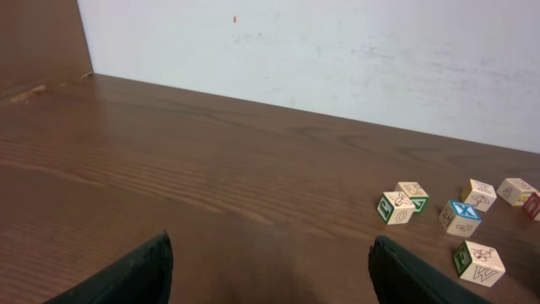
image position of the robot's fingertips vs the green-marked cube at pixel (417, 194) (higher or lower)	lower
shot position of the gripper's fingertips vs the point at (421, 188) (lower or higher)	lower
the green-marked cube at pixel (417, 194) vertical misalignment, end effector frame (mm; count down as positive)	132
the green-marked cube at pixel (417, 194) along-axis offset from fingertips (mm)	223
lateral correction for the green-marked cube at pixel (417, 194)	right
